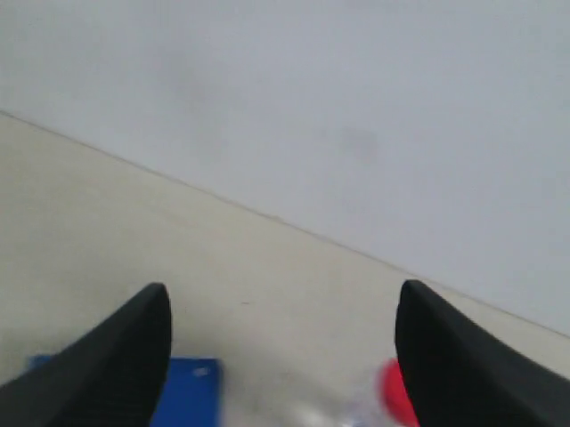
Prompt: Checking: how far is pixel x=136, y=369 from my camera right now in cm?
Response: approximately 9.3 centimeters

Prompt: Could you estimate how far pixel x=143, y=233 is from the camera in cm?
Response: approximately 56.1 centimeters

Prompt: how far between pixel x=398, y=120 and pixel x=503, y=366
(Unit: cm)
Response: approximately 28.9 centimeters

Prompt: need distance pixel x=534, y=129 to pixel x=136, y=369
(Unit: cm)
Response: approximately 29.5 centimeters

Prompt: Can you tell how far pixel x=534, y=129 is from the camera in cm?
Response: approximately 29.6 centimeters

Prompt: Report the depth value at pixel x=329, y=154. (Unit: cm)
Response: approximately 41.7 centimeters

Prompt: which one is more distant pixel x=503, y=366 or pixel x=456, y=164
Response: pixel x=456, y=164

